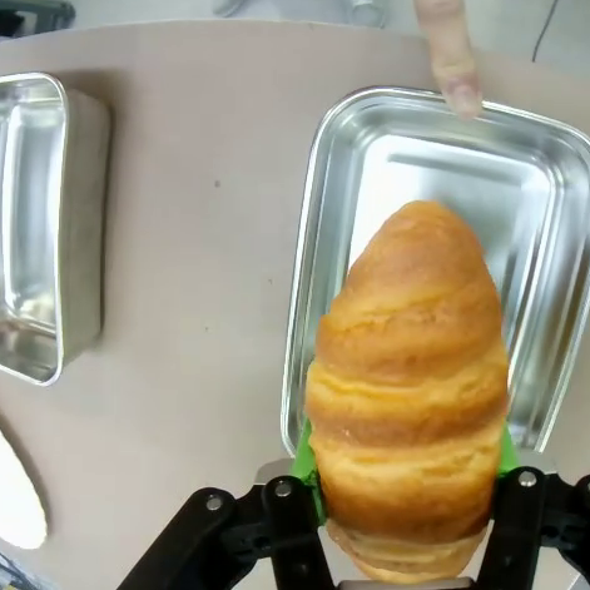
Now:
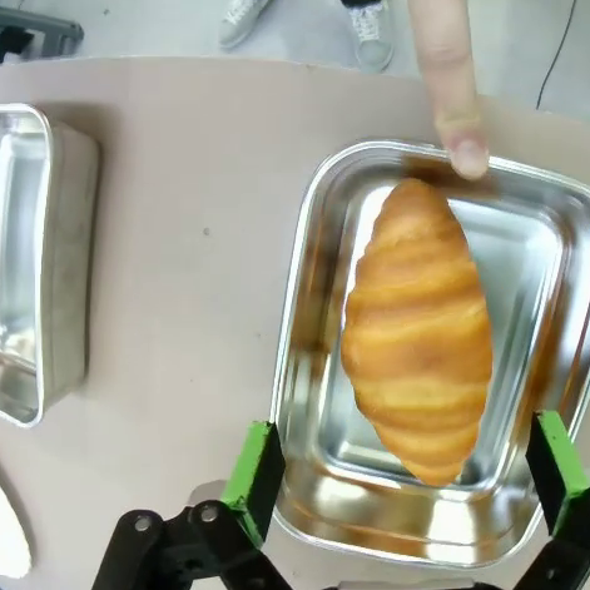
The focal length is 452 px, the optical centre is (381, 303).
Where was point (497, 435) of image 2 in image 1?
hidden
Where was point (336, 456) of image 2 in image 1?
hidden
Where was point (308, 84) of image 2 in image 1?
[312, 43]
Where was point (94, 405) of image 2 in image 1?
[110, 360]
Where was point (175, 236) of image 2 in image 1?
[188, 190]
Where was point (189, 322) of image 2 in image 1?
[203, 272]
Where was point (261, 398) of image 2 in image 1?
[273, 342]
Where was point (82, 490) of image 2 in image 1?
[97, 448]
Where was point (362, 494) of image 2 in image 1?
hidden
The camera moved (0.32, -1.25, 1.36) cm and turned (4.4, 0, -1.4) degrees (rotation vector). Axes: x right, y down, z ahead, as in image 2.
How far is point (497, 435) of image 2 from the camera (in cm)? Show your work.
Match in image 1: hidden, so can't triangulate
Depth by eye: about 23.4 cm
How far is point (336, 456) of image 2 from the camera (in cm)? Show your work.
Match in image 1: hidden, so can't triangulate
Depth by eye: about 24.3 cm
